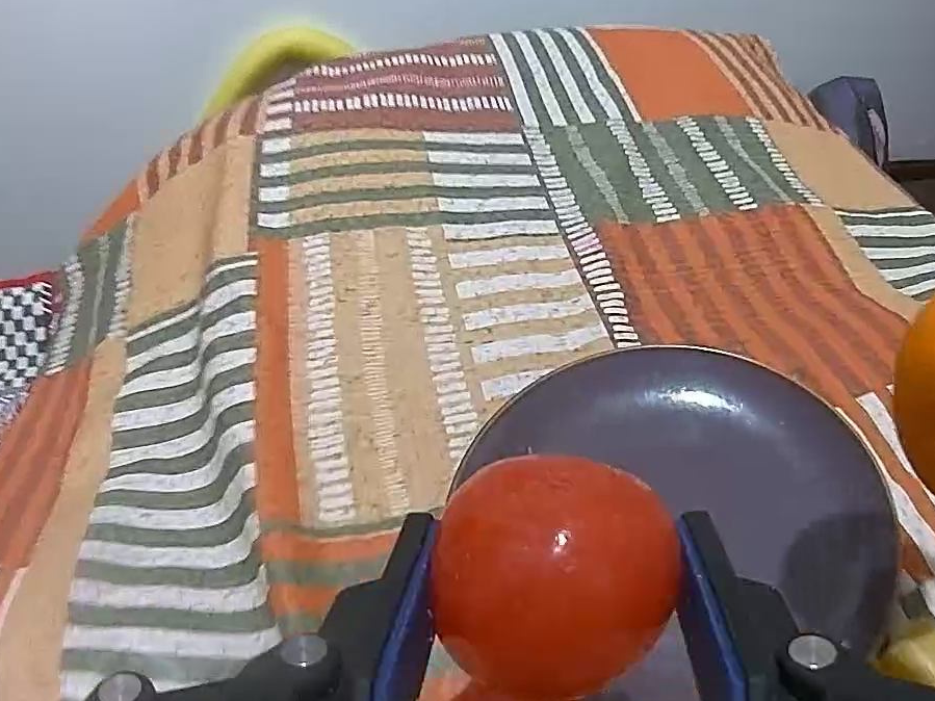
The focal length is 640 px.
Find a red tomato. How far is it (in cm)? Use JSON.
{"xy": [556, 557], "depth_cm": 9.2}
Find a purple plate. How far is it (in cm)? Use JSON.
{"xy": [724, 435], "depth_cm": 29.5}
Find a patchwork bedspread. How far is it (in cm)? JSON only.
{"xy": [140, 453], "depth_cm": 29.9}
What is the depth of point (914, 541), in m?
0.26
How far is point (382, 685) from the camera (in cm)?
7.5
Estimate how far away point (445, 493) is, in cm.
28.5
